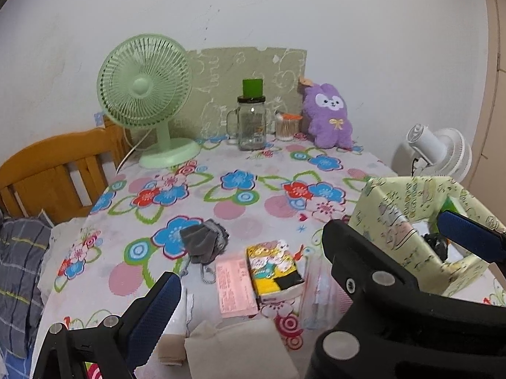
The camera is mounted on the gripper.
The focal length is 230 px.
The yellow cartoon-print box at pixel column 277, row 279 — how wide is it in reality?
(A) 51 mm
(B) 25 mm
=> (A)
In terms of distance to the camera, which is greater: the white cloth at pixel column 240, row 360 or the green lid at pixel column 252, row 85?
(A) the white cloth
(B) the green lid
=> (B)
